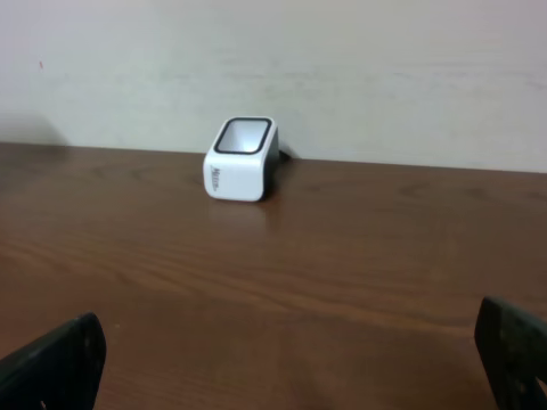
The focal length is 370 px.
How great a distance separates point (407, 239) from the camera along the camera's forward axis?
41.6cm

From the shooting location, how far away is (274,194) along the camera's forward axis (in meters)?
0.531

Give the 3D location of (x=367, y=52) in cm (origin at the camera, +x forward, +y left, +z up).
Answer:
(52.4, -13.5, 21.8)

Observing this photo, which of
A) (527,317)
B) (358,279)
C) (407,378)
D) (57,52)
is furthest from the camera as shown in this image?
(57,52)

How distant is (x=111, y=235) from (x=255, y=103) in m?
0.309

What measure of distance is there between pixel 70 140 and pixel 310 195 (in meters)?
0.559

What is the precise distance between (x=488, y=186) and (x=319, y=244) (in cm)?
27.4

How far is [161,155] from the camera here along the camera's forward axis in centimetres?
70.0

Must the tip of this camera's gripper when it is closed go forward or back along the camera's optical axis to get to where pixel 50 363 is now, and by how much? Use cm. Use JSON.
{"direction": "back", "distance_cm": 1.8}

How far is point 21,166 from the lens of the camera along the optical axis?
0.694 meters

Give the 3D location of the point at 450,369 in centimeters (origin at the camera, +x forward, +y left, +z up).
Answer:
(27.2, -13.2, -12.3)

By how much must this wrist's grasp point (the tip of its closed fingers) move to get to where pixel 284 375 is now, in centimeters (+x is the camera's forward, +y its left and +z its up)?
(18.3, -0.7, -9.4)

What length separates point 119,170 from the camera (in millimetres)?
650

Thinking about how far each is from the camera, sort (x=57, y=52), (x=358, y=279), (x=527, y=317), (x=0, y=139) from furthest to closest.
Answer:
(x=0, y=139) > (x=57, y=52) > (x=358, y=279) > (x=527, y=317)

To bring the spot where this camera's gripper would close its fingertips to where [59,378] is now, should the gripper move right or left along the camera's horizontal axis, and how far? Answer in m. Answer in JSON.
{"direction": "left", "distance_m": 0.048}

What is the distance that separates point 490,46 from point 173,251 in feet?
1.574

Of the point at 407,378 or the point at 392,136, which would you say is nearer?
the point at 407,378

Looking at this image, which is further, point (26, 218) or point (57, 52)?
point (57, 52)

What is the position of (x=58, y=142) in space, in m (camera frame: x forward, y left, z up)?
(0.793, 0.458, 0.133)

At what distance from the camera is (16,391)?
2.69 inches

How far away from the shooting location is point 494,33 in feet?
1.534

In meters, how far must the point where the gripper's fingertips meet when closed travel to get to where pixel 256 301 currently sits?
0.260

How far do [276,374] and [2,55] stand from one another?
2.652ft

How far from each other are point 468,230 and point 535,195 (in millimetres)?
140

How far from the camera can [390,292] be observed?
1.135 feet

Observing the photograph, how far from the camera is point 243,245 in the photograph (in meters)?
0.427

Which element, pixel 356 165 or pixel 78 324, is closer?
pixel 78 324
